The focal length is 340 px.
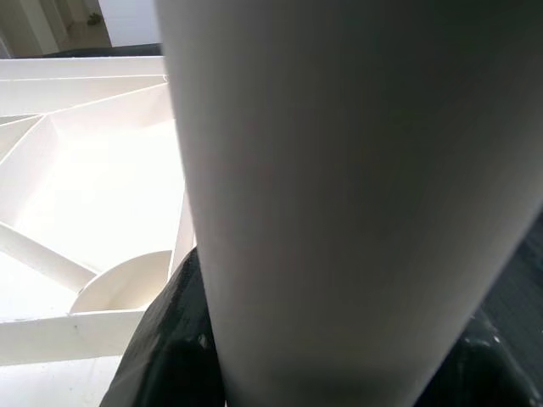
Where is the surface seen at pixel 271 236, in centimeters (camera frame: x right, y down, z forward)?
(0.0, 0.6, 5.3)

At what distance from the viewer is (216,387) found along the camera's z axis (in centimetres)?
6.3

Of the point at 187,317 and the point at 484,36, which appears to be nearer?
the point at 484,36

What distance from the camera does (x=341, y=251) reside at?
0.051 m

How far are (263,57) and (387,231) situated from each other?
0.094 ft

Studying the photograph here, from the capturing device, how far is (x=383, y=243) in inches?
1.95

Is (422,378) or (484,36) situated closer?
(484,36)

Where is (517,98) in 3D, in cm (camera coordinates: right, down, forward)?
(3.0, -1.2, 4.1)

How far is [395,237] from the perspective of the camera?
4.9 cm

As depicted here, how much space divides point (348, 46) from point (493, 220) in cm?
3.5

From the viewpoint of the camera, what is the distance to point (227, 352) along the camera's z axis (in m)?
0.061

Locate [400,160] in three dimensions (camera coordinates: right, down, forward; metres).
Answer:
(0.016, -0.005, 0.043)

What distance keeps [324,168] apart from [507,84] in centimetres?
2.3

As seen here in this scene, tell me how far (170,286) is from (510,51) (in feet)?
0.220

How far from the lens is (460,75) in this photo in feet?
0.129

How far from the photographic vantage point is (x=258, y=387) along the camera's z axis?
2.42 inches

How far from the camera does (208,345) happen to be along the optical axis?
0.061m

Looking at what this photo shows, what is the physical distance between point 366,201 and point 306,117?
0.045ft

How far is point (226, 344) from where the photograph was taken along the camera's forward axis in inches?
2.40

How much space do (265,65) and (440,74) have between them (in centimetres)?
2.0
